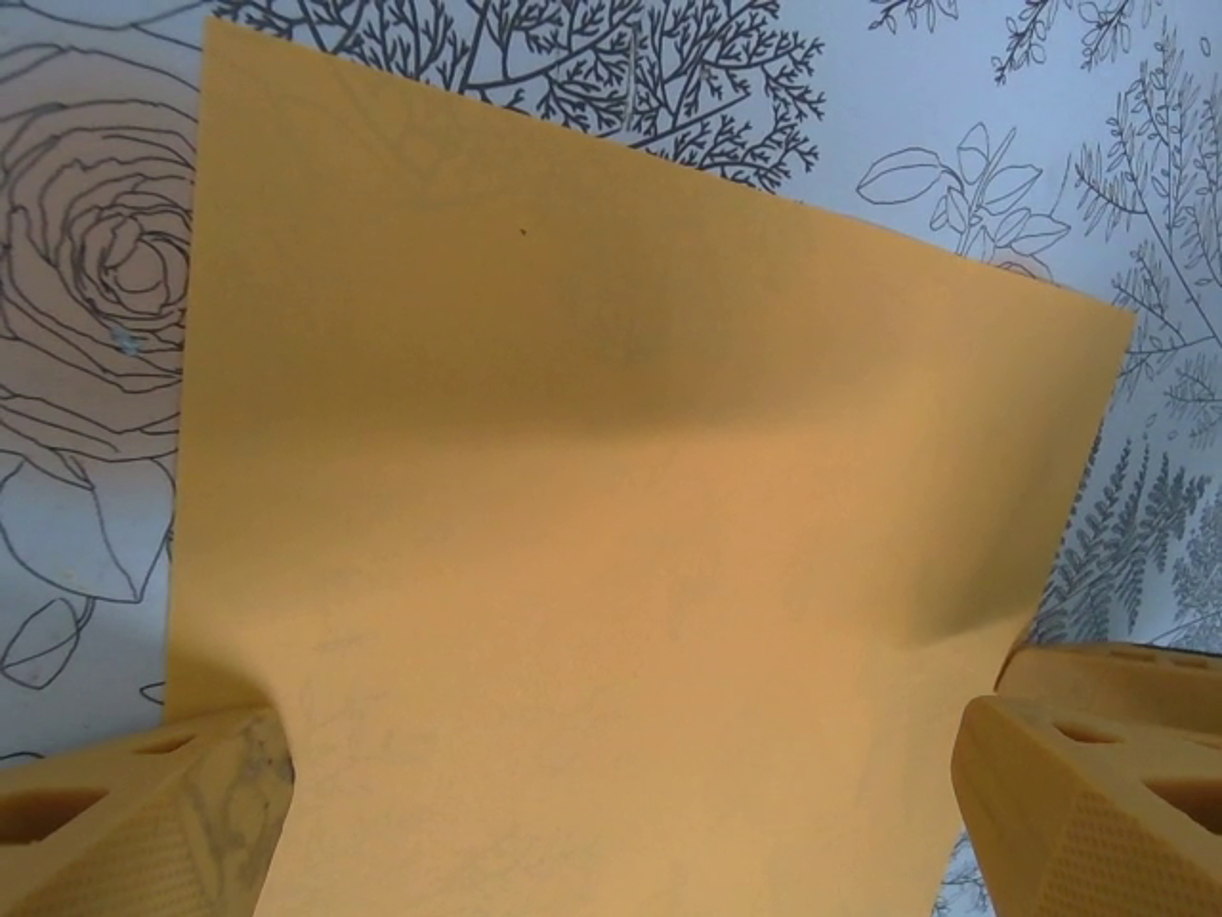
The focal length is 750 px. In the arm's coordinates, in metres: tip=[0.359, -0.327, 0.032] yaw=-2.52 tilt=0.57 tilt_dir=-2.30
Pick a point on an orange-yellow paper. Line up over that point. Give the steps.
Orange-yellow paper: at (625, 495)
Spot straight below the gripper: (536, 653)
Offset right in the picture ≈ 0.016 m
Offset up in the picture ≈ 0.022 m
Picture right, in the arm's axes = (cos(yaw), sin(yaw)) = (cos(-2.52), sin(-2.52)) = (-0.813, -0.582)
Picture up, in the arm's axes = (-sin(yaw), cos(yaw)) = (0.582, -0.813)
Move = offset right × picture right + offset up × picture up = 0.016 × (-0.813, -0.582) + 0.022 × (0.582, -0.813) = (0.000, -0.027) m
Goal = tip + move = (0.359, -0.327) + (0.000, -0.027) = (0.359, -0.354) m
Length of the move = √(0.000² + (-0.027)²) = 0.027 m
Lined up before moving (within 0.02 m)? 0.027 ≥ 0.02, so no
